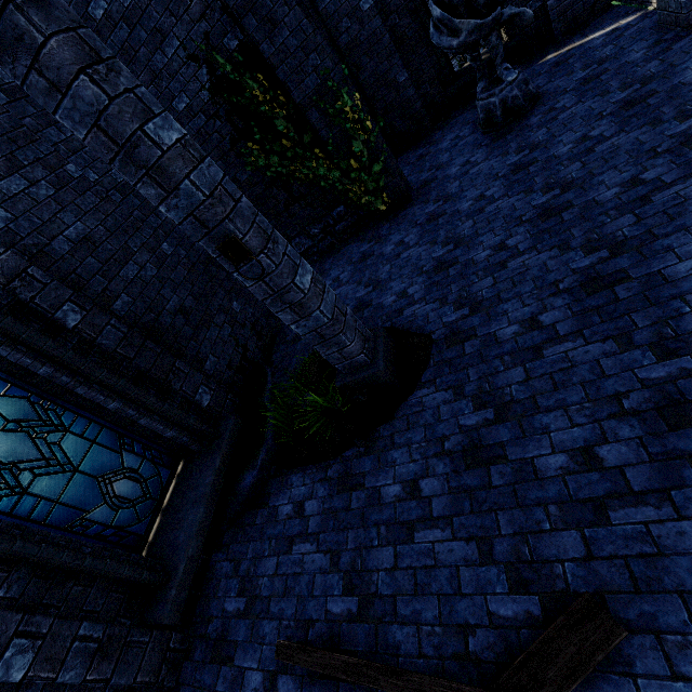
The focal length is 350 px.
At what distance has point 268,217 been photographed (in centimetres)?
797

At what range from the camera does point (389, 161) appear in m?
6.67

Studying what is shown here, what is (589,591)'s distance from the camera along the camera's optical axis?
223cm

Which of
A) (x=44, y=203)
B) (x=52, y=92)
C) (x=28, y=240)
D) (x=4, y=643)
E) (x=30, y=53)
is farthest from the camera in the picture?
(x=44, y=203)

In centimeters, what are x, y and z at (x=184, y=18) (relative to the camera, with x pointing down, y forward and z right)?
(-525, 556, -260)

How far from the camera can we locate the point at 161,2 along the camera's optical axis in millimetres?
5441

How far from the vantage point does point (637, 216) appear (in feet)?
12.0

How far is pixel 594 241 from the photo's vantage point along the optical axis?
3.81m

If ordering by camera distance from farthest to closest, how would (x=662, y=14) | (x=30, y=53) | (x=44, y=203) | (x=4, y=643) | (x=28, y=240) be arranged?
(x=662, y=14), (x=44, y=203), (x=28, y=240), (x=4, y=643), (x=30, y=53)

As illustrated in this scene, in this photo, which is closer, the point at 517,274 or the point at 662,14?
the point at 517,274

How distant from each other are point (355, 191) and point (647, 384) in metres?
5.85

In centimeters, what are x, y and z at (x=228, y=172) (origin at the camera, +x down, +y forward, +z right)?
(-365, 729, -247)

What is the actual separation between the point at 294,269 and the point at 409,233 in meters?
3.75

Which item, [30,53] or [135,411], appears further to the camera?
[135,411]

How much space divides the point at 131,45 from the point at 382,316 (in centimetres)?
627

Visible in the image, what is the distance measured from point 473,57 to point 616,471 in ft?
24.4

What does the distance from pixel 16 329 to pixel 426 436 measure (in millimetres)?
4340

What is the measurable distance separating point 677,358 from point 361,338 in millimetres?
2747

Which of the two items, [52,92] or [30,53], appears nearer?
[30,53]

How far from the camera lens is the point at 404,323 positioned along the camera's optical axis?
4953 millimetres

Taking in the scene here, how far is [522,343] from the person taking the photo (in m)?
3.60

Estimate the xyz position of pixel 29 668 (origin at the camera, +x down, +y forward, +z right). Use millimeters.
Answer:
(2715, 2910, -2660)

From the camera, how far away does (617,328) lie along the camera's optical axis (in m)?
3.11
